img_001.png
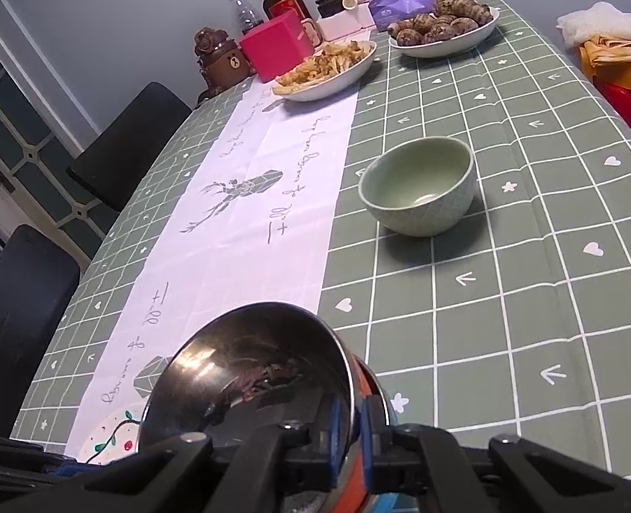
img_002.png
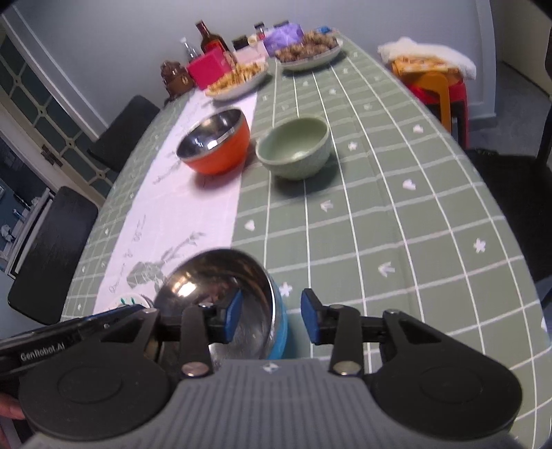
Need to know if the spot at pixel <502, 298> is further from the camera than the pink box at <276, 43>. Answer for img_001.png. no
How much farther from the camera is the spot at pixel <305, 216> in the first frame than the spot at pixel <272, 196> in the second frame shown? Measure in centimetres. 14.2 cm
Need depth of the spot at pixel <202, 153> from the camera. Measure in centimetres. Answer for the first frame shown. 80.9 cm
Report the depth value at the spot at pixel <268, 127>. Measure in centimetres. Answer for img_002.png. 45.2 cm
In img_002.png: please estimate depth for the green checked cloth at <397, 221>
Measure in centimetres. 24.0 cm
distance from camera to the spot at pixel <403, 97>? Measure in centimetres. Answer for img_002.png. 34.2 cm
